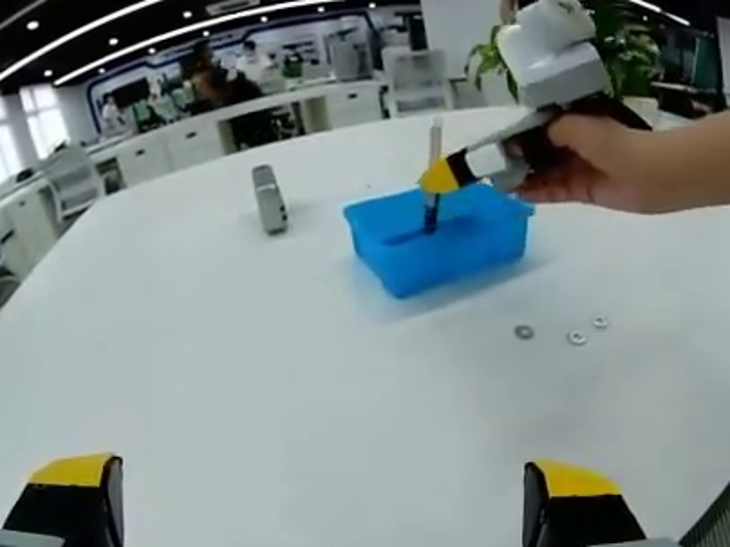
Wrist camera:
Operator: Give the depth of the spot at (190, 136) relative to the camera.
Robot: Around 2356 mm.
Operator: What is the depth value of the spot at (336, 316)?
Robot: Around 334 mm.
Operator: I'd like to know how much farther the spot at (98, 224) is than the spot at (262, 524) from where the camera is.
Robot: Around 530 mm.
Operator: From the camera, how far is the spot at (177, 152)?
Robot: Around 2372 mm.
Operator: How far does the spot at (429, 481) lie from the point of view of this shot?
Robot: Around 194 mm.
